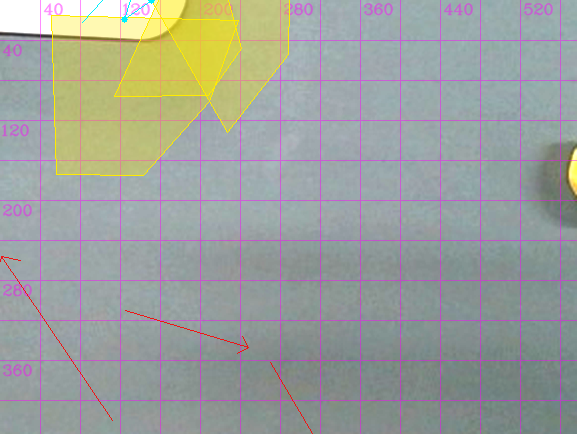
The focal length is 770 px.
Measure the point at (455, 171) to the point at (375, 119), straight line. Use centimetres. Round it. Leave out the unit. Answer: 8
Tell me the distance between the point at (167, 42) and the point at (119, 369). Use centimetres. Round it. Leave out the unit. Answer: 27
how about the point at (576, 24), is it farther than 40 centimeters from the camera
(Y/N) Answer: Y
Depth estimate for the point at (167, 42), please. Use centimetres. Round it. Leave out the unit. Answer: 58
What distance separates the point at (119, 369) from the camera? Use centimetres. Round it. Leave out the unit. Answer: 63
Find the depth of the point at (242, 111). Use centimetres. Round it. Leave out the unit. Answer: 60
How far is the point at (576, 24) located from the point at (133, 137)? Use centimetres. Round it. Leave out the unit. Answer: 34
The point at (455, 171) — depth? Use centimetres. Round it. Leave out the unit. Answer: 63
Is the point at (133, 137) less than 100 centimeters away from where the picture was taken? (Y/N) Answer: Y
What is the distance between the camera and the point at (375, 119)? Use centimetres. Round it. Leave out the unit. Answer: 61
